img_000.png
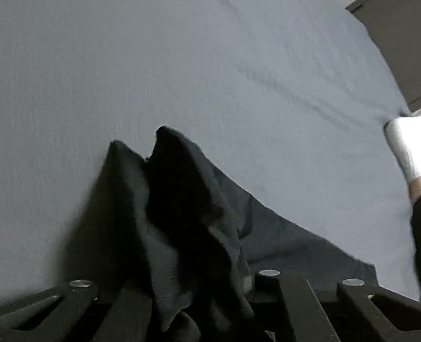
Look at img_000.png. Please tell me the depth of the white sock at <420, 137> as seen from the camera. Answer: Close to 45.9 centimetres.
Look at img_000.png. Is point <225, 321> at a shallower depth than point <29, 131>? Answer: Yes
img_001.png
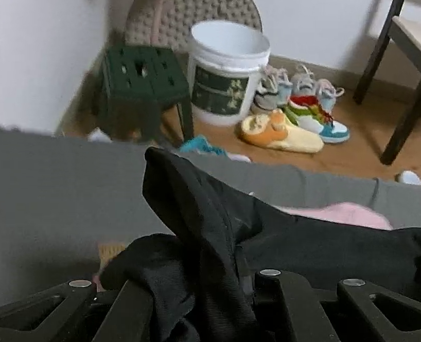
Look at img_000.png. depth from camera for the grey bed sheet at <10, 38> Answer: Depth: 13.6 centimetres.
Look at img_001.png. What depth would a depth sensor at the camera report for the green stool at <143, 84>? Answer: It's roughly 83.2 centimetres from the lens.
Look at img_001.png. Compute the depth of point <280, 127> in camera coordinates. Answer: Maybe 102.8 centimetres.
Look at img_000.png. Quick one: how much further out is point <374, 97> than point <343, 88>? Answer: Approximately 9.0 centimetres.
